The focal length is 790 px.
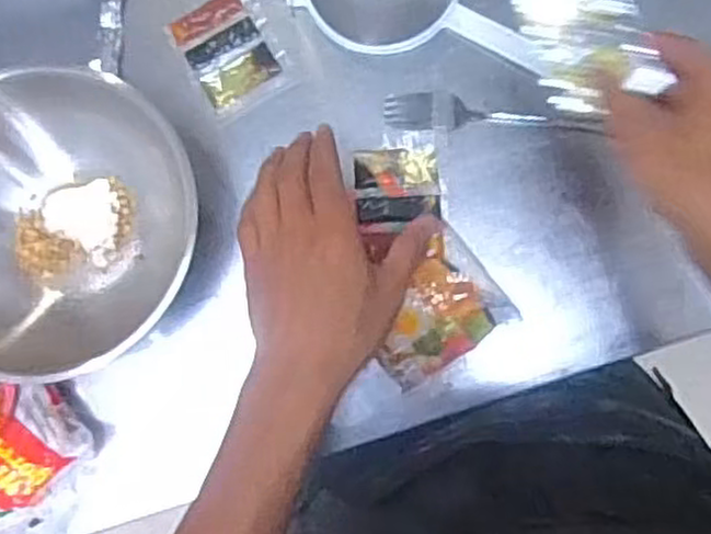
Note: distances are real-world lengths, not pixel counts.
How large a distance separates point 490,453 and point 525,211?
0.186 metres

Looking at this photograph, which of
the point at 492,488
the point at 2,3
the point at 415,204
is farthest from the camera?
the point at 2,3

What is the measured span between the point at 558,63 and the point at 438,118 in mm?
90

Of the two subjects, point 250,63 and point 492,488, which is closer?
point 492,488

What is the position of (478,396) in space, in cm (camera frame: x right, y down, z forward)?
(8.1, 8.3, 53.8)

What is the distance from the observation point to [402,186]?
51.7cm

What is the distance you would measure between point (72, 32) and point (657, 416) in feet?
1.674

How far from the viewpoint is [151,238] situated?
0.565 metres

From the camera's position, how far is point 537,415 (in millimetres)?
494

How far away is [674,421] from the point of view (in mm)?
458

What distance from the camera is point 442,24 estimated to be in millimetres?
552

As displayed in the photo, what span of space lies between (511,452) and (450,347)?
0.315ft

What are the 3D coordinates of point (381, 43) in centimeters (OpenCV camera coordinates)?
(1.9, -16.1, 55.6)

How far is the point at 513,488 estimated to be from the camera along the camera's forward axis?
1.372 ft

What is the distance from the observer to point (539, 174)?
0.558m

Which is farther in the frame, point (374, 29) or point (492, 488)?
point (374, 29)

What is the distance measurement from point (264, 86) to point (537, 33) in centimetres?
19.6

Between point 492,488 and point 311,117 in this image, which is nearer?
point 492,488

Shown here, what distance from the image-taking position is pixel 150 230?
564mm

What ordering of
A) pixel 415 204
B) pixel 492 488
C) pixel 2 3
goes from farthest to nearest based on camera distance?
pixel 2 3, pixel 415 204, pixel 492 488

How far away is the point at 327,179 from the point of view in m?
0.463

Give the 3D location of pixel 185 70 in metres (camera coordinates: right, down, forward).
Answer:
(-0.124, -0.143, 0.563)

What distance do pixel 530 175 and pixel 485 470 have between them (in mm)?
217
